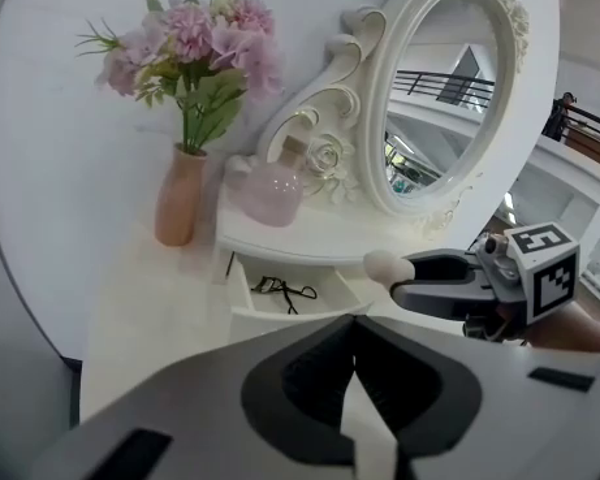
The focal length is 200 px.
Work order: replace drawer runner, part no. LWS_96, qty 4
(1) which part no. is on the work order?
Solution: LWS_96
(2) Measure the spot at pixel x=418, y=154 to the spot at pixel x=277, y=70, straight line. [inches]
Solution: Just about 175.3 in.
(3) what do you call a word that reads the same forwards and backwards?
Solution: a palindrome
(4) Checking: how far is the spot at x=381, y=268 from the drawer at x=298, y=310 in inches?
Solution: ~5.3 in
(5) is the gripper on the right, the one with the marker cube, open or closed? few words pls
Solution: looks closed, or nearly so
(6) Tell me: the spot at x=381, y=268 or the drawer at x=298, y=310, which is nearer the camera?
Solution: It looks like the spot at x=381, y=268 is nearer.
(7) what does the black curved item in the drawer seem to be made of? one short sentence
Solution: It looks like it's made of black metal.
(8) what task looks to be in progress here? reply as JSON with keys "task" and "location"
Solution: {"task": "opening or closing a small drawer, or handling what's in it", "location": "white vanity table with a mirror"}
